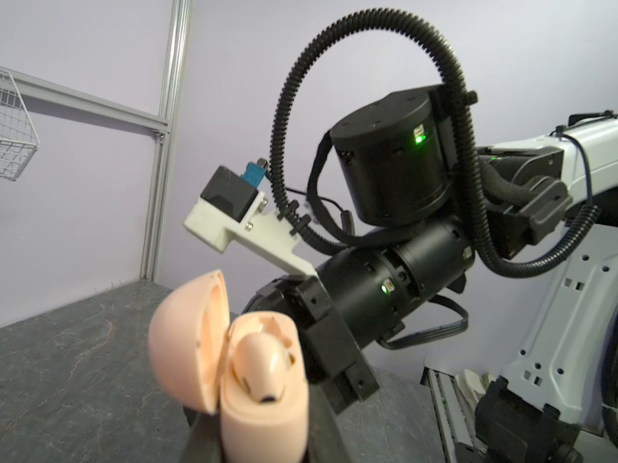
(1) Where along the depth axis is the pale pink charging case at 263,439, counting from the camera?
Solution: 2.6 inches
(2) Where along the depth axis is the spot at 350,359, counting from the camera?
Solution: 6.9 inches
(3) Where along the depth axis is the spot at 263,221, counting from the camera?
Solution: 8.3 inches
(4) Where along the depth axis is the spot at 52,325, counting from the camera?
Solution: 20.8 inches
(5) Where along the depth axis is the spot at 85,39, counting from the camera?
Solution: 21.6 inches
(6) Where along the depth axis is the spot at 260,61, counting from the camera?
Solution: 30.0 inches
